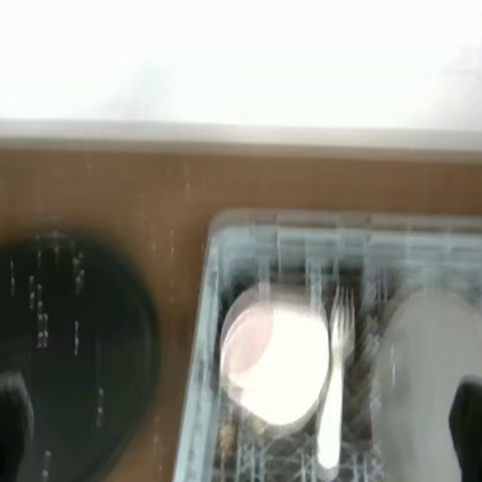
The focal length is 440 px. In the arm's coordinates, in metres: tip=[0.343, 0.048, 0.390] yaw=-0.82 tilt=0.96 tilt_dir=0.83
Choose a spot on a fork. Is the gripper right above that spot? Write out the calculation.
Fork: pixel (328, 435)
Spot straight below the gripper: (281, 472)
Offset right in the image: about 0.049 m
Offset up in the image: about 0.032 m
Image right, in the arm's axes = (cos(yaw), sin(yaw)) = (cos(-0.82), sin(-0.82)) = (0.682, -0.731)
Image up, in the arm's axes = (-sin(yaw), cos(yaw)) = (0.731, 0.682)
Move = offset right * image right + offset up * image up = 0.049 * (0.682, -0.731) + 0.032 * (0.731, 0.682) = (0.057, -0.014) m
Target = tip + move = (0.343, 0.048) + (0.057, -0.014) = (0.400, 0.034) m
Length of the move = sqrt(0.057^2 + (-0.014)^2) = 0.059 m
Lined up (within 0.02 m)? 0.059 >= 0.02, so no
